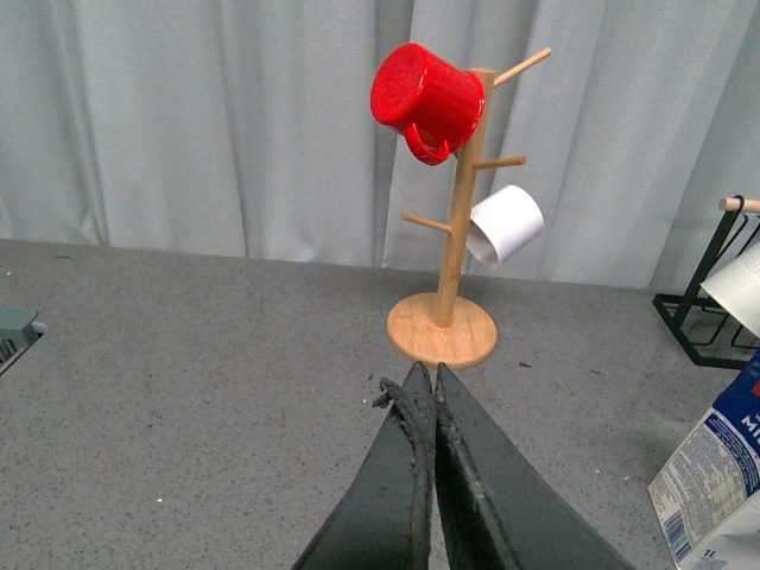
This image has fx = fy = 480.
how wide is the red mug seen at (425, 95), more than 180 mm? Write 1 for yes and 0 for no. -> 0
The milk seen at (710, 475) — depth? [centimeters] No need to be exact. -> about 34 cm
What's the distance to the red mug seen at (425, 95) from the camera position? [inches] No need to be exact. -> about 14 in
